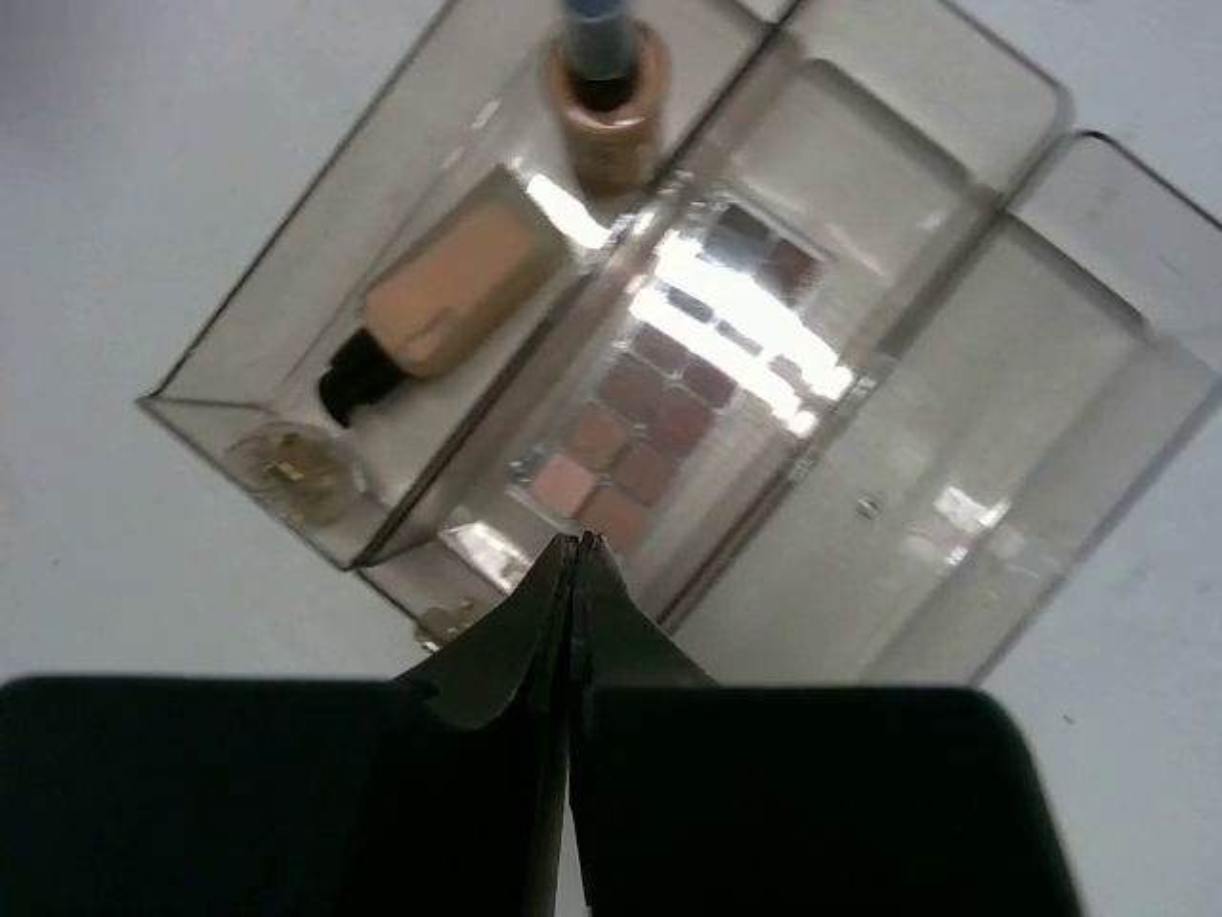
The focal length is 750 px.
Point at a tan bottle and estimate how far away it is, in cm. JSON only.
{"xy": [608, 67], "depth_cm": 19.3}
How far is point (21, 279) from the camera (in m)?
0.282
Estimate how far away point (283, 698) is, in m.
0.032
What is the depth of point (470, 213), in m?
0.239
